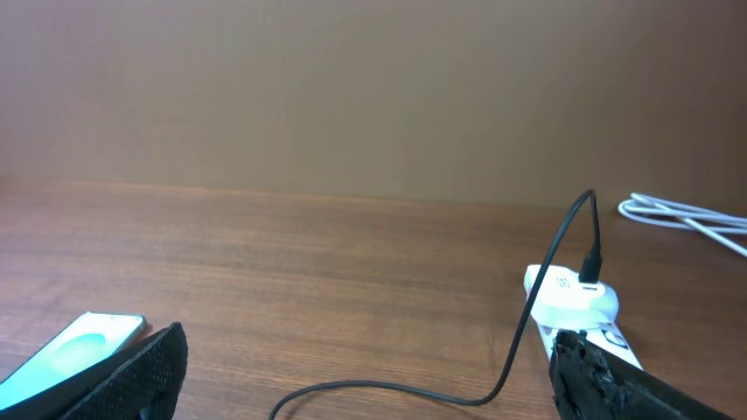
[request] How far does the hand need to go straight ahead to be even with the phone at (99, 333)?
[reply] 7.5 in.
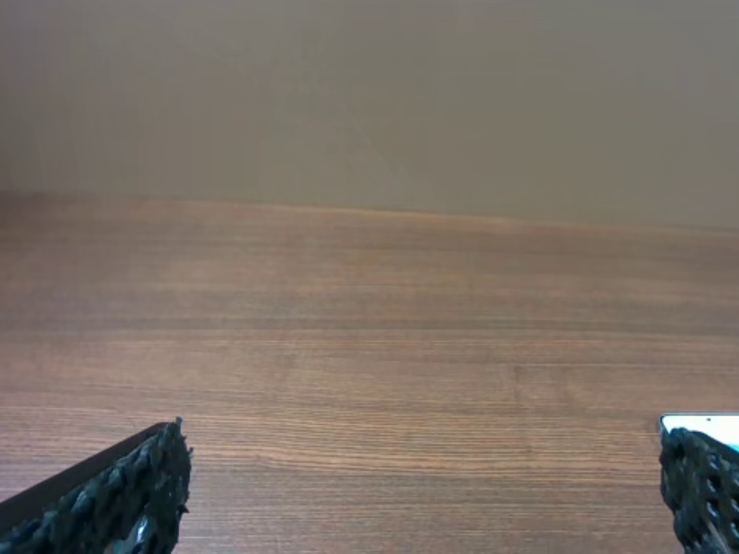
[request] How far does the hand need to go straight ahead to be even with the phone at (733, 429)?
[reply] 7.3 in.
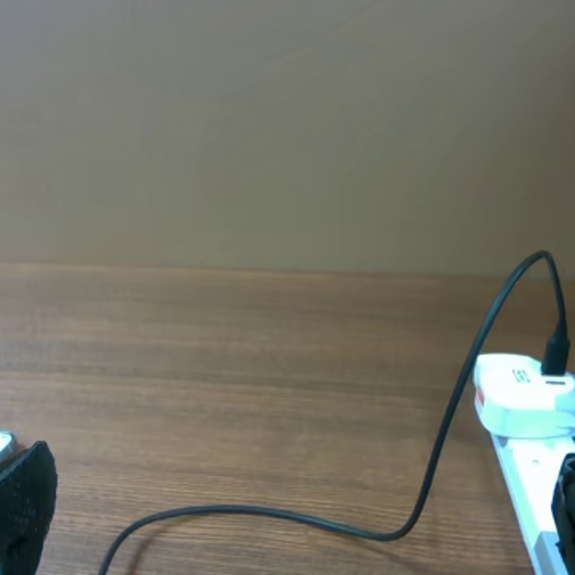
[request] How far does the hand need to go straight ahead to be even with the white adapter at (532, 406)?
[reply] 7.8 in.
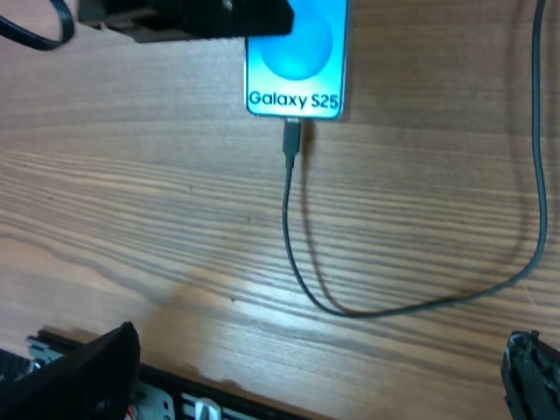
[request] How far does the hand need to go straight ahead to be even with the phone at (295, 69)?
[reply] 8.4 in.
